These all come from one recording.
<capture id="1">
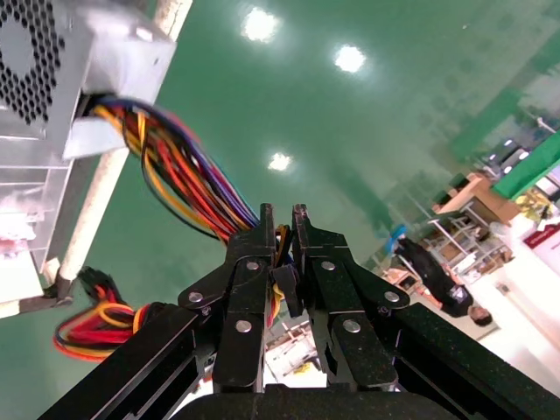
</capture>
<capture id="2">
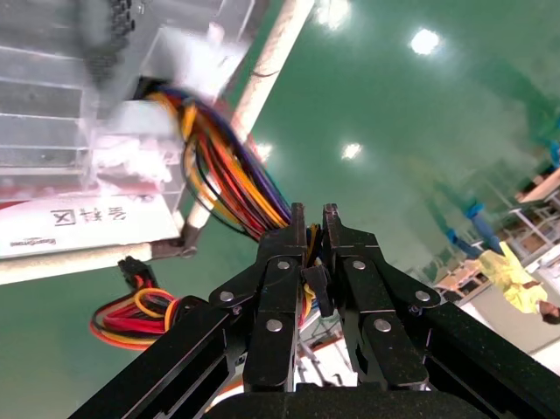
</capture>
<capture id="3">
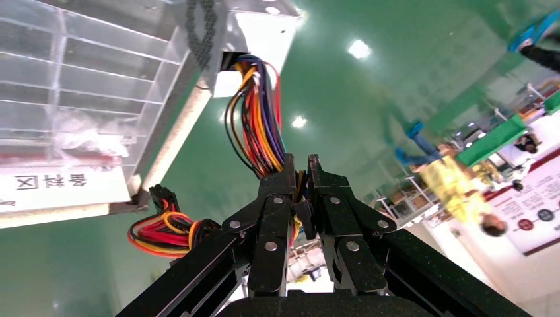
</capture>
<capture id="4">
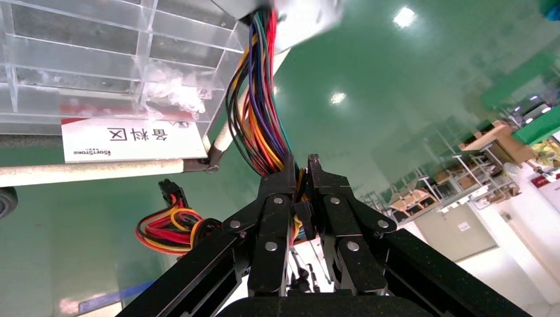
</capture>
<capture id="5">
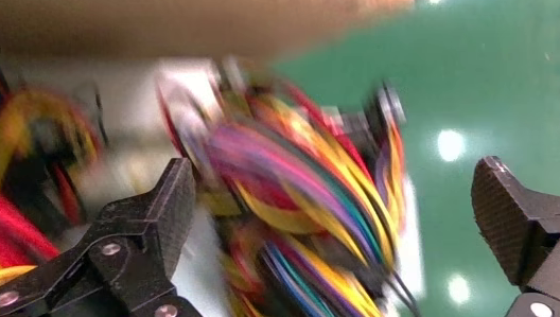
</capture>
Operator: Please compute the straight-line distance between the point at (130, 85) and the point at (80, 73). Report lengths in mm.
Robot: Straight-line distance, the point at (130, 85) to the point at (80, 73): 28 mm.
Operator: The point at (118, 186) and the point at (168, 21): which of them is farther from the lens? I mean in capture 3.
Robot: Seen from the camera, of the point at (118, 186) and the point at (168, 21) the further one is the point at (118, 186).
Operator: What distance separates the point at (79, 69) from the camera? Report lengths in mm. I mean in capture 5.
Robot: The photo places the point at (79, 69) at a depth of 252 mm.
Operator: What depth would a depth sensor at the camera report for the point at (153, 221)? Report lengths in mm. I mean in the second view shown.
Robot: The camera sees the point at (153, 221) at a depth of 509 mm.
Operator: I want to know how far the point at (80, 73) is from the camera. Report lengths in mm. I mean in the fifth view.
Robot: The z-distance from the camera to the point at (80, 73) is 253 mm.
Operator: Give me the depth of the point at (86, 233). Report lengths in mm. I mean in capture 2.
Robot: The point at (86, 233) appears at a camera distance of 450 mm.
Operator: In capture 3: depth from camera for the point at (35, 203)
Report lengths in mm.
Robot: Looking through the camera, the point at (35, 203) is about 395 mm away.
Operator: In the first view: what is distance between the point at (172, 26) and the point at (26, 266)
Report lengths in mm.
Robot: The direct distance between the point at (172, 26) and the point at (26, 266) works out to 373 mm.
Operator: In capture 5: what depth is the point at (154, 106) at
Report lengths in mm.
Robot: Measured from the camera, the point at (154, 106) is 275 mm away.
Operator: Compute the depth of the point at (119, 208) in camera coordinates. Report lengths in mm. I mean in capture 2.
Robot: The depth of the point at (119, 208) is 496 mm.
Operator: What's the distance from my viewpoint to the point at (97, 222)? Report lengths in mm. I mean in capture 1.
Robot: Along the camera's viewing axis, the point at (97, 222) is 497 mm out.
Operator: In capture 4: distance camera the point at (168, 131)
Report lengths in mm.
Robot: The depth at the point at (168, 131) is 471 mm.
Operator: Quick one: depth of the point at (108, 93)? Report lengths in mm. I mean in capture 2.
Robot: By my estimate, the point at (108, 93) is 412 mm from the camera.
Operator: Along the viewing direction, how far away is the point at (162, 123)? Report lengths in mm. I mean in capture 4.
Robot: The point at (162, 123) lies at roughly 472 mm from the camera.
